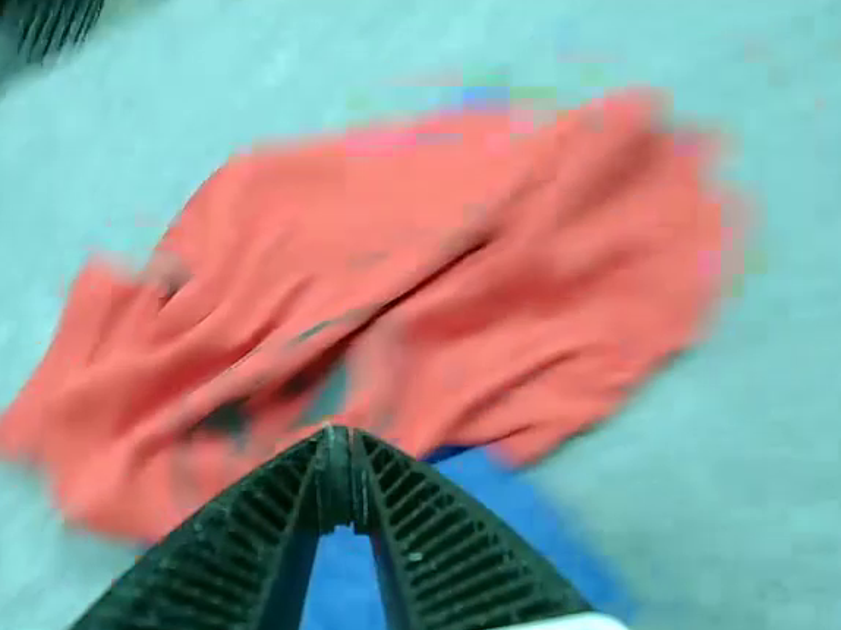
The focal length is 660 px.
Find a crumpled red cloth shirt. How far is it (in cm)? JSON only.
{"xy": [406, 271], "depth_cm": 28.9}
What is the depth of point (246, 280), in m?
0.30
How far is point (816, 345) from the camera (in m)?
0.29
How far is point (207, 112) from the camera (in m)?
0.35
